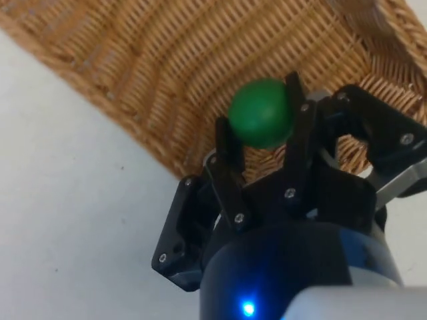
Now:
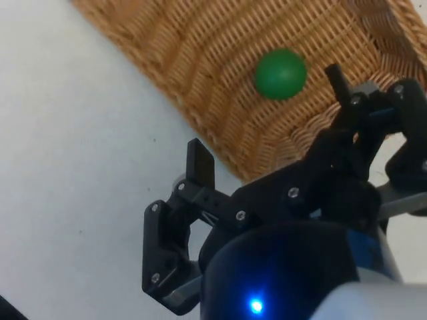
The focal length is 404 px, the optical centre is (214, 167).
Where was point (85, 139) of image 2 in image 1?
[43, 172]
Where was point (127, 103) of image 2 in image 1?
[86, 129]
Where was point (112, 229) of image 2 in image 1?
[88, 264]
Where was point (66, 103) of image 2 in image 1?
[16, 133]
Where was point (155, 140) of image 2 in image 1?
[122, 167]
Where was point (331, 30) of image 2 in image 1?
[310, 32]
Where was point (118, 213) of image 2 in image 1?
[92, 247]
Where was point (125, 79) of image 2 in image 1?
[80, 103]
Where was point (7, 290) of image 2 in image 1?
out of view
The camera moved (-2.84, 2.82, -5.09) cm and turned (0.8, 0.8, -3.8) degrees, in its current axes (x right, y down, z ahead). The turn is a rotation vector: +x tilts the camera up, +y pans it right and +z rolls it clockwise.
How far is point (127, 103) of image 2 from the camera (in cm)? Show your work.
In image 1: (86, 129)
Lens distortion: small
With the camera's turn undone = (86, 129) rotated by (-0.8, -0.8, 3.8) degrees = (83, 126)
Shift in x = 83 - 127 = -44 px
Pixels from centre = 83 - 214 = -131 px
Depth = (focal length × move right - pixels from centre × move ahead) / shift = (404 × (-2.84) - (-131) × (-5.09)) / (-44) = (-1147.36 - 666.79) / (-44) = -1814.15 / (-44) = 41.2 cm
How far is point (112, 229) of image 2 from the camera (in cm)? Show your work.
In image 1: (88, 264)
Lens distortion: small
With the camera's turn undone = (88, 264) rotated by (-0.8, -0.8, 3.8) degrees = (75, 262)
Shift in x = 75 - 112 = -37 px
Pixels from centre = 75 - 214 = -139 px
Depth = (focal length × move right - pixels from centre × move ahead) / shift = (404 × (-2.84) - (-139) × (-5.09)) / (-37) = (-1147.36 - 707.51) / (-37) = -1854.87 / (-37) = 50.1 cm
